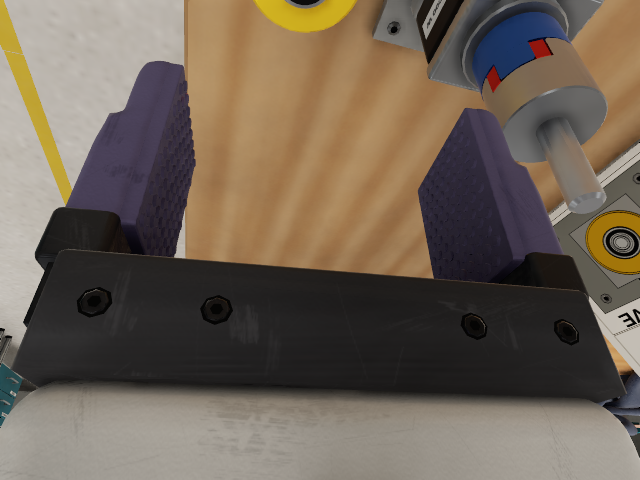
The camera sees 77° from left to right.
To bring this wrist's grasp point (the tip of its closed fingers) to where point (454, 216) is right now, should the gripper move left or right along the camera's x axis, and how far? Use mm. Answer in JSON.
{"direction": "right", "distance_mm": 39}

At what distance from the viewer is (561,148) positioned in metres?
0.152

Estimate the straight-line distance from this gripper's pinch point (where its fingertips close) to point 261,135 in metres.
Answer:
0.244

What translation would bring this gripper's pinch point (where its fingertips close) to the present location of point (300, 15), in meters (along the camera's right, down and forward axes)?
(-0.010, -0.079, 0.073)

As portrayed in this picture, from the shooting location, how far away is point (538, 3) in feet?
0.582

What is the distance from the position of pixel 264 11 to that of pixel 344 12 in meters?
0.039

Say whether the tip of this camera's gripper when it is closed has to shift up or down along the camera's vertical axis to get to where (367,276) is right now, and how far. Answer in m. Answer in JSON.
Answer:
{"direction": "down", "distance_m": 0.039}

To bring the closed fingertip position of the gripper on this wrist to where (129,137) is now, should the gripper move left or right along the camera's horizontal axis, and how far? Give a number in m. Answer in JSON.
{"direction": "left", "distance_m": 0.041}

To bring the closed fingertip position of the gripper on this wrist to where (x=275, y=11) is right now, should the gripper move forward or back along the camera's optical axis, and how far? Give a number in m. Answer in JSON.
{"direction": "forward", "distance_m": 0.072}

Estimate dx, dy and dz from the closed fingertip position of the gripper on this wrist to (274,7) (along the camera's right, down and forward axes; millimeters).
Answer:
(-22, -81, 70)

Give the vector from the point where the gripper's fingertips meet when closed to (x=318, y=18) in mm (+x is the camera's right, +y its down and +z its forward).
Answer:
(-1, -78, 75)

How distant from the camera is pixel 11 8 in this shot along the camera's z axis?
1.038 metres

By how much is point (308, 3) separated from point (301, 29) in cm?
1.5

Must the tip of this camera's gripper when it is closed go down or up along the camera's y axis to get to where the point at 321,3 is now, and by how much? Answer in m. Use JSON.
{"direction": "up", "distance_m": 0.081}

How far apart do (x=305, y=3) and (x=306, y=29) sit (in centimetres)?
1.5

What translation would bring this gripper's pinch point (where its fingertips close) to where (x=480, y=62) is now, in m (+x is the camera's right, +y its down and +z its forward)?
(0.074, -0.050, 0.059)

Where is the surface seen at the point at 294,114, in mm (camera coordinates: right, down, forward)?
(-21, -105, 340)

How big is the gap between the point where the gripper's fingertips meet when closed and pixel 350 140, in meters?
0.245

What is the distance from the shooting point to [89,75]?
1200 mm

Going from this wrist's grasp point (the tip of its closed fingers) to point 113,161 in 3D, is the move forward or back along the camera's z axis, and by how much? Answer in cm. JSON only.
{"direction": "back", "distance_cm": 4.4}
